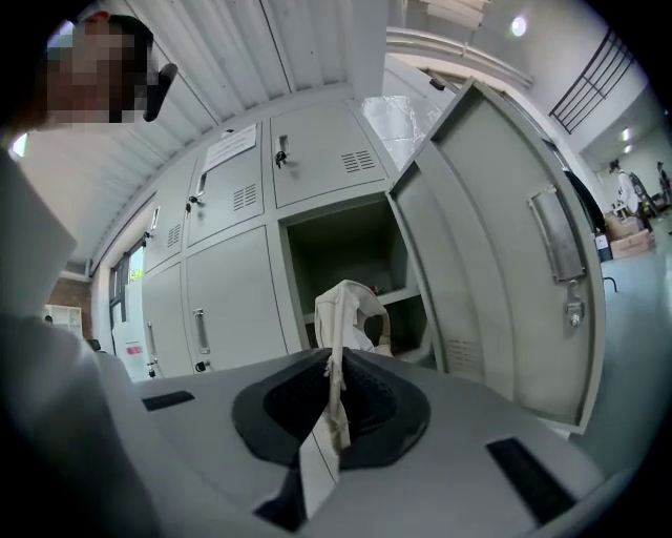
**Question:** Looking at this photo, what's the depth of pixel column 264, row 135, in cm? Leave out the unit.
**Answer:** 39.1

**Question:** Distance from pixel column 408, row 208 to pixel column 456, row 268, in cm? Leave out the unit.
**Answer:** 14.4

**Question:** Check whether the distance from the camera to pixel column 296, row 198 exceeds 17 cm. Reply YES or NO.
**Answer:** YES

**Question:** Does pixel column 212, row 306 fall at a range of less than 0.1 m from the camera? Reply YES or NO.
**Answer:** NO

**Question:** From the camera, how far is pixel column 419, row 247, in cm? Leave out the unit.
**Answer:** 27.8

